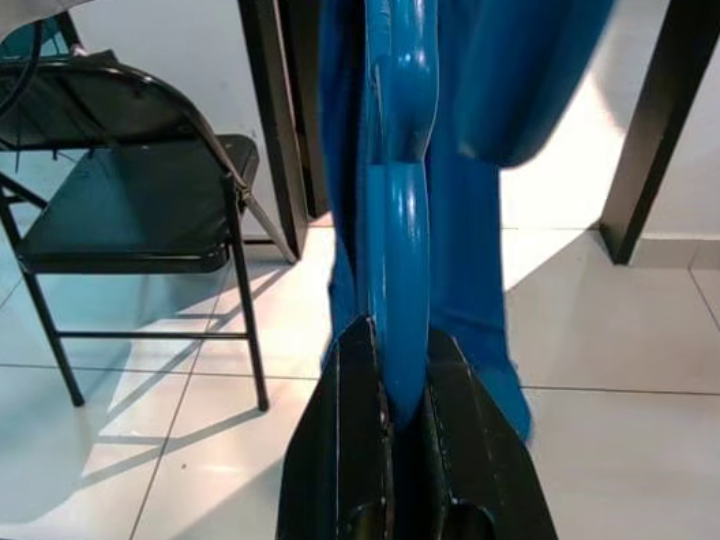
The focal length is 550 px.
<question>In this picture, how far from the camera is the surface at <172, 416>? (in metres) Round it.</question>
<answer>1.07</answer>
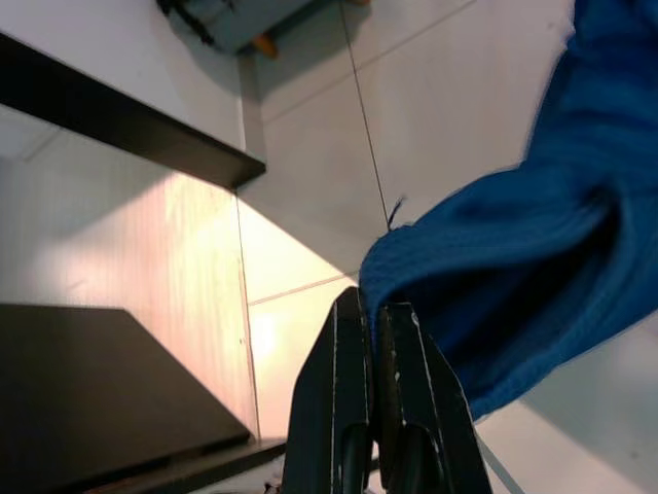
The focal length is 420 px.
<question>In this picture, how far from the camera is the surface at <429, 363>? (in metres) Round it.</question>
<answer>0.08</answer>
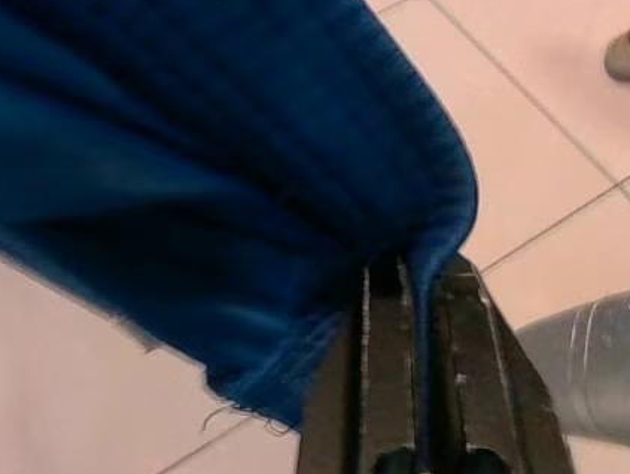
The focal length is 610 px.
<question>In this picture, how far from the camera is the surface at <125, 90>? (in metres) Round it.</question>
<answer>0.09</answer>
